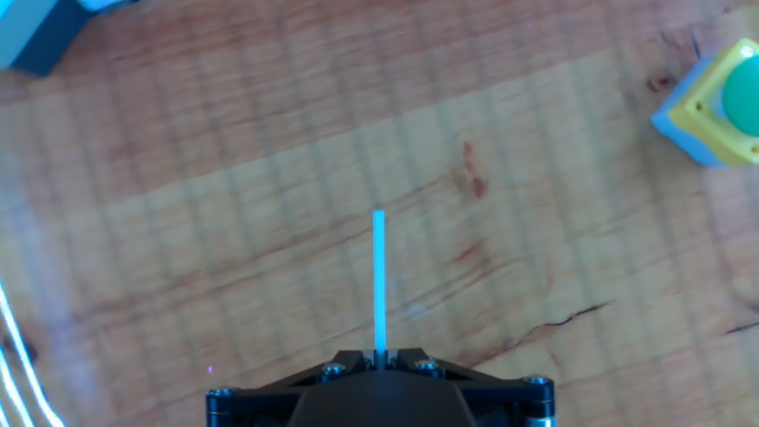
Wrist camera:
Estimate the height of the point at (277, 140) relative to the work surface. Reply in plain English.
Relative to the work surface, the height of the point at (277, 140) is 0.0 inches.
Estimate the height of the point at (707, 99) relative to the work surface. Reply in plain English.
The point at (707, 99) is 2.7 inches above the work surface.
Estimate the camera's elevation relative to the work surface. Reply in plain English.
The lens's height over the work surface is 19.1 inches.
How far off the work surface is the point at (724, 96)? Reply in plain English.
The point at (724, 96) is 3.2 inches above the work surface.
